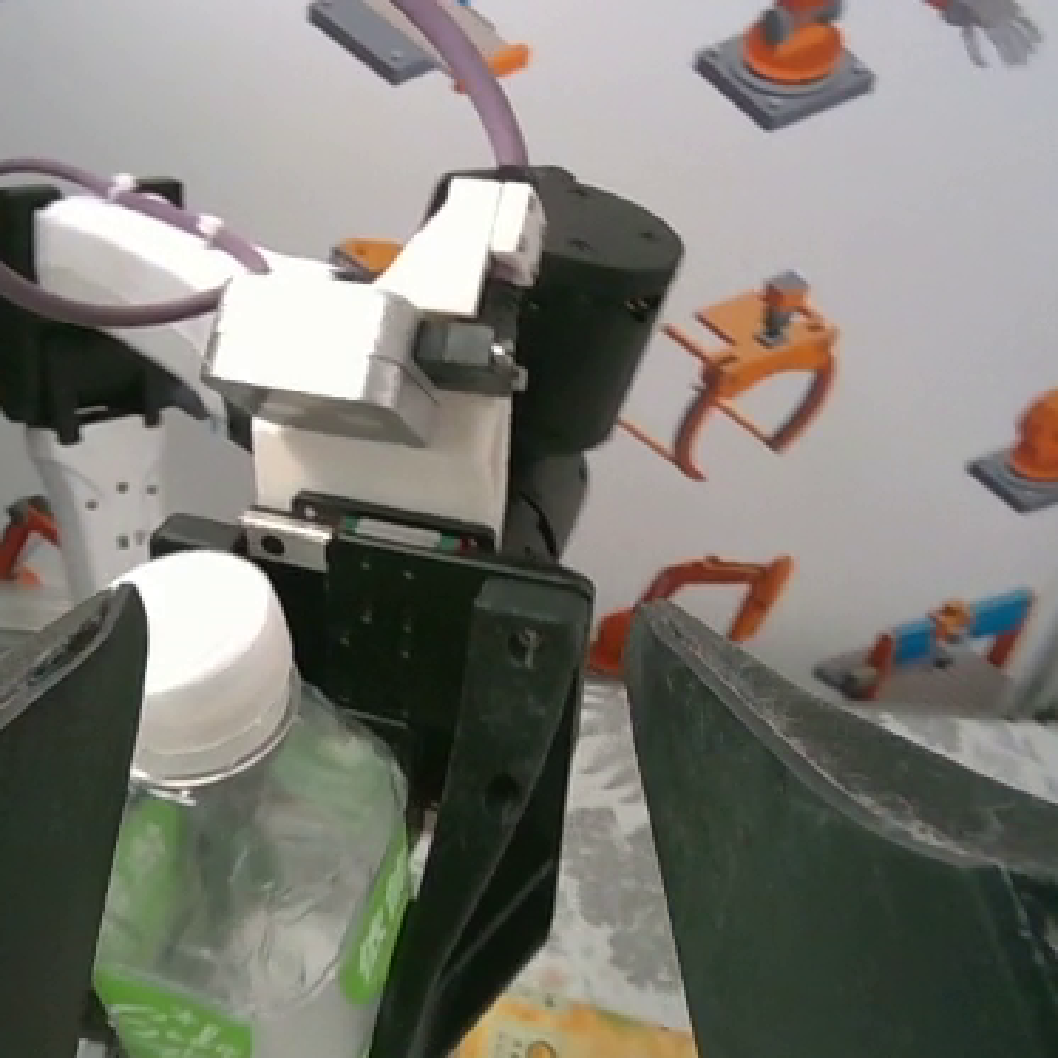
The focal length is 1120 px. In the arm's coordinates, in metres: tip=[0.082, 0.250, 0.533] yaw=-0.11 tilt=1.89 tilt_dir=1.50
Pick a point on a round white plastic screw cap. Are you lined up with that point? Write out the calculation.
Round white plastic screw cap: pixel (199, 639)
Going straight down, the gripper lands at: (316, 1022)
Error right in the image ≈ -0.026 m
Error up in the image ≈ 0.012 m
Image right, in the arm's axes = (cos(yaw), sin(yaw)) = (cos(-0.11), sin(-0.11)) = (0.994, -0.110)
Image up, in the arm's axes = (-sin(yaw), cos(yaw)) = (0.110, 0.994)
Move = error right × image right + error up × image up = -0.026 × (0.994, -0.110) + 0.012 × (0.110, 0.994) = (-0.025, 0.015) m
New position = tip + move = (0.082, 0.250) + (-0.025, 0.015) = (0.057, 0.265) m
Length of the move = √((-0.025)² + 0.015²) = 0.029 m
Lined up (within 0.02 m)? 0.029 ≥ 0.02, so no
